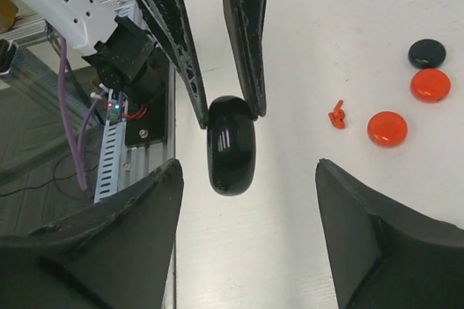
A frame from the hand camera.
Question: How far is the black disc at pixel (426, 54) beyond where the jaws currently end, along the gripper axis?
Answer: 30.1 centimetres.

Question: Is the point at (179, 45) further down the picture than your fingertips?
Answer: No.

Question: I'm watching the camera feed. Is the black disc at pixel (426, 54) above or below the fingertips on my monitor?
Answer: Above.

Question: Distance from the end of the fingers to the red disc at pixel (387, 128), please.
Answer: 33.7 centimetres.

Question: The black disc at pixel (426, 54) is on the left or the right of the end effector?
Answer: Right.

